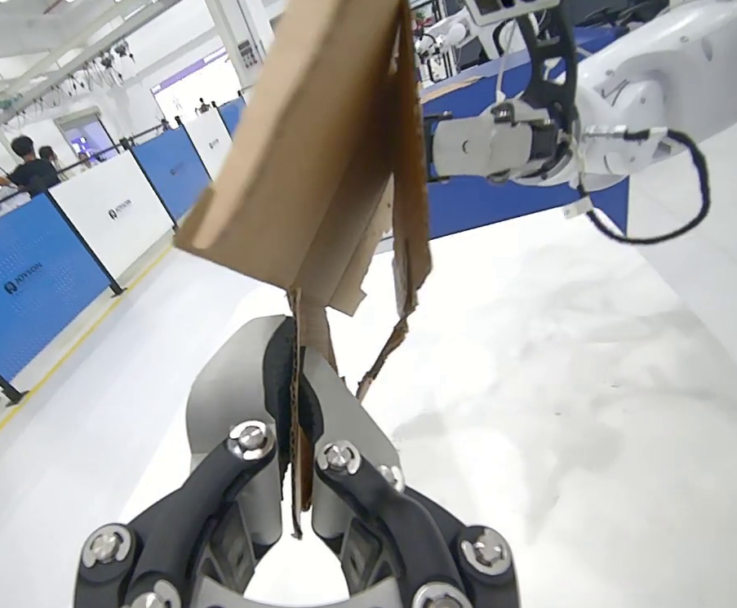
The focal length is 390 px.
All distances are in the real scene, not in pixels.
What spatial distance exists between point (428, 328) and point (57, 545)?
1.539 meters

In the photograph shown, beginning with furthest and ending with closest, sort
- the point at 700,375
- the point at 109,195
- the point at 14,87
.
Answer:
the point at 14,87
the point at 109,195
the point at 700,375

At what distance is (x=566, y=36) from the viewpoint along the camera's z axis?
0.302m

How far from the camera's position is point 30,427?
5.866ft

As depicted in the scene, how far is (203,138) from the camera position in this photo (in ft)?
16.533

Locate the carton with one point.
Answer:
(327, 117)

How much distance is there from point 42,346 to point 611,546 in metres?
3.301

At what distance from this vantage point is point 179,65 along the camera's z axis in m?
6.097

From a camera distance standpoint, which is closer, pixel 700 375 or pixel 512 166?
pixel 512 166

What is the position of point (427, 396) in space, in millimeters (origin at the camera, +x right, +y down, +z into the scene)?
(60, 94, 408)

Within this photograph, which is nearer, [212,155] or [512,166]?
[512,166]

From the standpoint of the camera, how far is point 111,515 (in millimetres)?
1158

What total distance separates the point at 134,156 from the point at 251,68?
3295 millimetres

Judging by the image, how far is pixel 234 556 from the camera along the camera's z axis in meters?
0.076

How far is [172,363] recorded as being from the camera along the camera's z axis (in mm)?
1923

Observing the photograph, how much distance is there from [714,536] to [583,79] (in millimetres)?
361

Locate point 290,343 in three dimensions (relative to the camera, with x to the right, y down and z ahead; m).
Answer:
(-0.024, 0.012, 0.119)

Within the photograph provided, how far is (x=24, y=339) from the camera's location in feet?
7.523
